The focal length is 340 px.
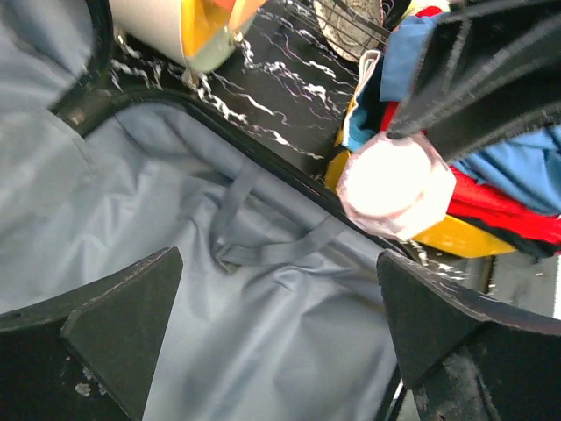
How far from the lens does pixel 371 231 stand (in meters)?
0.219

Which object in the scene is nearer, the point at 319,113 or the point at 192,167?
the point at 192,167

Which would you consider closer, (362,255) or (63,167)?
(63,167)

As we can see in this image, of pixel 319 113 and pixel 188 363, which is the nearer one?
pixel 188 363

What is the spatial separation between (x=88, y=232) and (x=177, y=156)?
140mm

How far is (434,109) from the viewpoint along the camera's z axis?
197 mm

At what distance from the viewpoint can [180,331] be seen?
389 millimetres

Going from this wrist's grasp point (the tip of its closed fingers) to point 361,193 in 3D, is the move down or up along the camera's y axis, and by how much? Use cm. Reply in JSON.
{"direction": "up", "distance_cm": 3.2}

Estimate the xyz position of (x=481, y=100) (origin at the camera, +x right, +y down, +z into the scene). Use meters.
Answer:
(0.127, -0.072, 0.216)

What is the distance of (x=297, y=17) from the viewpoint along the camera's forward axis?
2.077 ft

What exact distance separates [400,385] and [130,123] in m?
0.396

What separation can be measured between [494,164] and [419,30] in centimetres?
17.8

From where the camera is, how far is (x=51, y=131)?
0.323 m

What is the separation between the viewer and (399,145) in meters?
0.212

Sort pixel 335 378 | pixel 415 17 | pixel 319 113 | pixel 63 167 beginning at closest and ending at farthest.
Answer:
pixel 63 167
pixel 335 378
pixel 415 17
pixel 319 113

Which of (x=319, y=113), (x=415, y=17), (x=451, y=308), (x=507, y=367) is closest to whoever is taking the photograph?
(x=507, y=367)

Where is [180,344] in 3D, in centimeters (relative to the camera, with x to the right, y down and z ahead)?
(-11.5, 14.8, 38.5)

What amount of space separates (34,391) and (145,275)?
51 millimetres

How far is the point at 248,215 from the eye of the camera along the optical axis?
1.405ft

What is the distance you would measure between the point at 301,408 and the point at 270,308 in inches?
4.49

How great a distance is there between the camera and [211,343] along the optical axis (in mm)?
392

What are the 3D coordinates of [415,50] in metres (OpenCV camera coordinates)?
(0.151, -0.185, 0.384)

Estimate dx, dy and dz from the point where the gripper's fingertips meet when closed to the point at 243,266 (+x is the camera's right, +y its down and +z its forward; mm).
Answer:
(-46, 46, 277)

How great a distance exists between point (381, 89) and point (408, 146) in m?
0.216

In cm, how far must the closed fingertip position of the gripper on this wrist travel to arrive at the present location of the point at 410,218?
9.3

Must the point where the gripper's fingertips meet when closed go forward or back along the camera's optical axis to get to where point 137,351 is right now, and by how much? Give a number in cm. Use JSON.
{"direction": "back", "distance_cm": 4.3}

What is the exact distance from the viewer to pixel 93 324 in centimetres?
8.2
